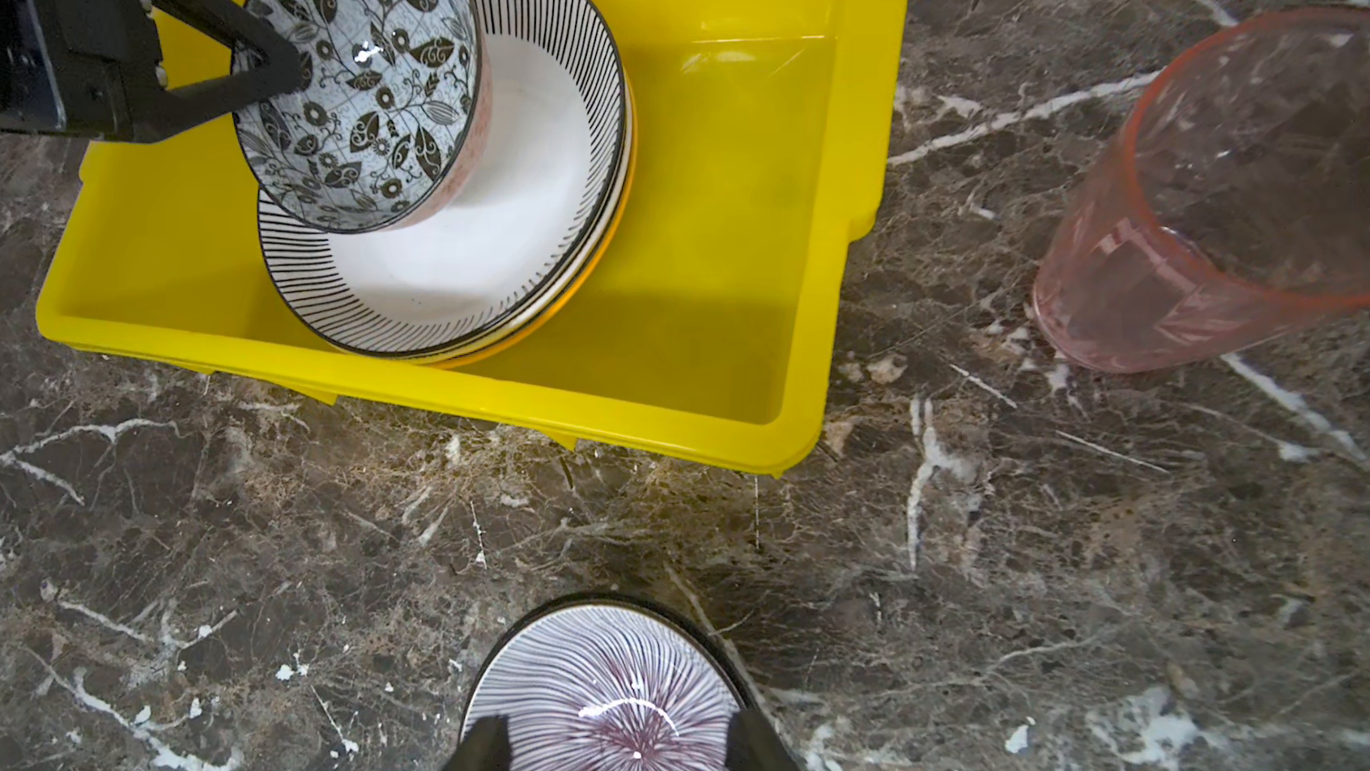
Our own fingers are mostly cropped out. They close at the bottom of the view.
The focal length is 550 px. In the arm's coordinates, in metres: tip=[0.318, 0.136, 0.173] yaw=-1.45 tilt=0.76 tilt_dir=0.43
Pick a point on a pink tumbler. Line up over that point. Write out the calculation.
Pink tumbler: at (1227, 236)
Spot straight below the gripper: (692, 662)
Offset right in the image ≈ 0.210 m
Offset up in the image ≈ 0.149 m
Image right, in the arm's axes = (cos(yaw), sin(yaw)) = (cos(-1.45), sin(-1.45)) = (0.121, -0.993)
Image up, in the arm's axes = (-sin(yaw), cos(yaw)) = (0.993, 0.121)
Move = offset right · image right + offset up · image up = 0.210 · (0.121, -0.993) + 0.149 · (0.993, 0.121) = (0.173, -0.191) m
Target = tip + move = (0.318, 0.136) + (0.173, -0.191) = (0.491, -0.055) m
Length of the move = √(0.173² + (-0.191)²) = 0.258 m
Already lined up (within 0.02 m)? 0.258 ≥ 0.02, so no
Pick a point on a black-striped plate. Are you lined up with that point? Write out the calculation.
Black-striped plate: at (417, 292)
Spot straight below the gripper: (692, 662)
Offset right in the image ≈ -0.141 m
Offset up in the image ≈ 0.162 m
Image right, in the arm's axes = (cos(yaw), sin(yaw)) = (cos(-1.45), sin(-1.45)) = (0.121, -0.993)
Image up, in the arm's axes = (-sin(yaw), cos(yaw)) = (0.993, 0.121)
Move = offset right · image right + offset up · image up = -0.141 · (0.121, -0.993) + 0.162 · (0.993, 0.121) = (0.144, 0.160) m
Target = tip + move = (0.318, 0.136) + (0.144, 0.160) = (0.462, 0.296) m
Length of the move = √(0.144² + 0.160²) = 0.215 m
Lined up (within 0.02 m)? 0.215 ≥ 0.02, so no
